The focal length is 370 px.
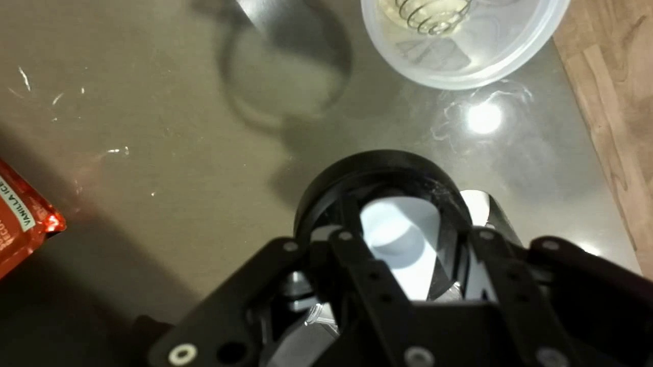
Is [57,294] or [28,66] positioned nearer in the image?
[28,66]

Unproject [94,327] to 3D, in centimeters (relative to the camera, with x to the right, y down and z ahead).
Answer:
(-31.6, 19.3, 50.5)

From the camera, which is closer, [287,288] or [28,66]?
[287,288]

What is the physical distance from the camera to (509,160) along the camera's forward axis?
1.145 ft

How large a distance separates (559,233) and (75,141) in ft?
1.617

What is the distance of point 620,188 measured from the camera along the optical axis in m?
1.368

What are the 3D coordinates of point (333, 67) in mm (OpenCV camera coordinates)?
(4, -99, 315)

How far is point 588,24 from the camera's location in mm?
1101

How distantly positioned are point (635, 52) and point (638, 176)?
0.461m

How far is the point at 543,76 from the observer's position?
0.307 m

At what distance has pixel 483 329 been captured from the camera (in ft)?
0.290

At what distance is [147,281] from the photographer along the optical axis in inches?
17.98

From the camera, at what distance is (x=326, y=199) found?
0.167 metres

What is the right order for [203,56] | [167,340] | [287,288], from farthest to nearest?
[203,56], [287,288], [167,340]

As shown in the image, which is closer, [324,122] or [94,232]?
[324,122]

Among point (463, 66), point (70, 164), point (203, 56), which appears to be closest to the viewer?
point (463, 66)

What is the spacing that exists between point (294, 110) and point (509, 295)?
273mm

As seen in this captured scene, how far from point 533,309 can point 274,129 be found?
0.952 ft

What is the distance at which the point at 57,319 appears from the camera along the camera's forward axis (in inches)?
19.35

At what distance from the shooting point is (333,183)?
0.545 feet

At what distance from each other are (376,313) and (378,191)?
83 millimetres

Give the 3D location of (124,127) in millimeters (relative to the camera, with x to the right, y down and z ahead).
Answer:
(-193, -54, 354)

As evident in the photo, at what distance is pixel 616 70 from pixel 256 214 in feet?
4.220
